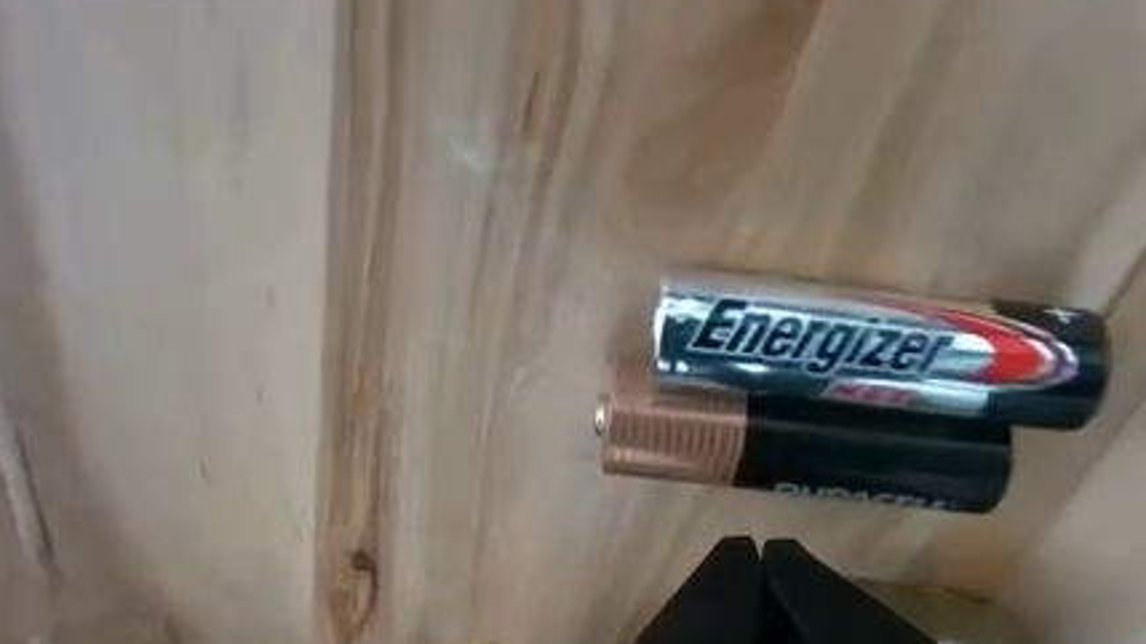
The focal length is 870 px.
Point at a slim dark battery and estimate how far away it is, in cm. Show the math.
Position in the image: (778, 442)
Opposite edges: (595, 420), (1009, 470)
Span in pixels = √((1009 - 595)² + (470 - 420)²) = 417 px
True span ≈ 5.6 cm
Depth = focal length × true span / span in pixels = 870 × 5.6 / 417 = 11.7 cm
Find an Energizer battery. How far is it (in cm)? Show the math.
Position in the image: (997, 362)
Opposite edges: (653, 327), (1107, 373)
Span in pixels = √((1107 - 653)² + (373 - 327)²) = 456 px
True span ≈ 5.7 cm
Depth = focal length × true span / span in pixels = 870 × 5.7 / 456 = 10.9 cm
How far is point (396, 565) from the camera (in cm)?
15.3
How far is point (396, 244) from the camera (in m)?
0.109
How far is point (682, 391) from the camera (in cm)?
11.1
